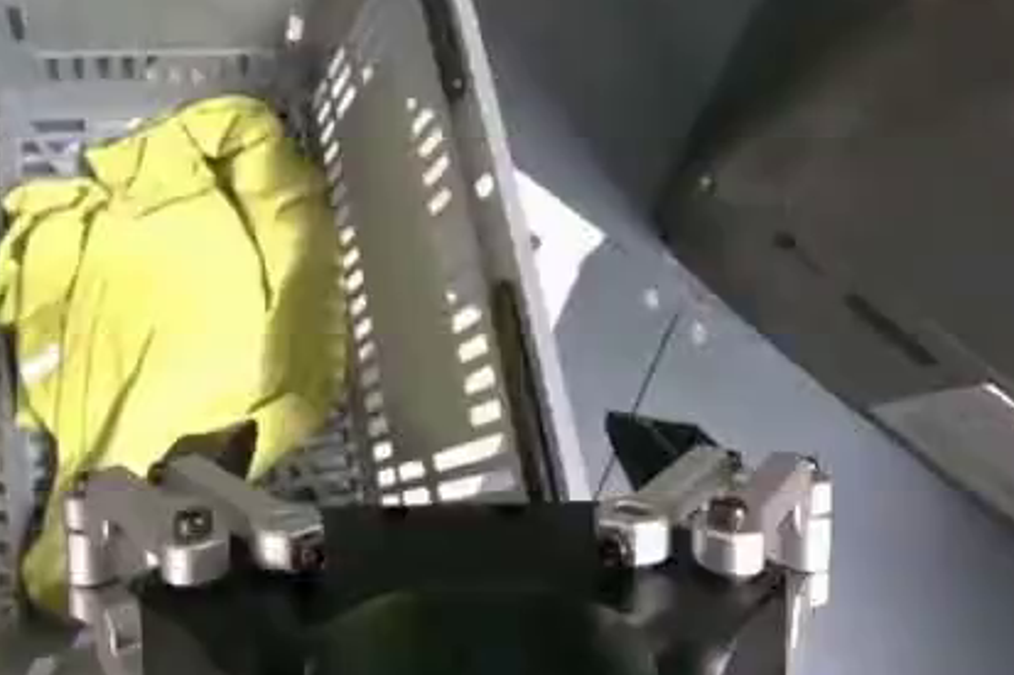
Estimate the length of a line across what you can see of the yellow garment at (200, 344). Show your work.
Real span ≈ 20.8 cm
Opposite edges: (22, 371), (342, 324)
Span in pixels = √((342 - 22)² + (371 - 324)²) = 323 px
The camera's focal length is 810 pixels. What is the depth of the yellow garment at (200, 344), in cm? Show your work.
Distance from the camera = focal length · real span / span in pixels = 810 · 20.8 / 323 = 52.2 cm
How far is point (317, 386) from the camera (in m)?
0.56
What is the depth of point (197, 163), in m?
0.58
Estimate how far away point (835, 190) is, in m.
0.57
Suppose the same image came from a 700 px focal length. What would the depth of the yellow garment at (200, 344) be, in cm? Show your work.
Distance from the camera = focal length · real span / span in pixels = 700 · 20.8 / 323 = 45.1 cm
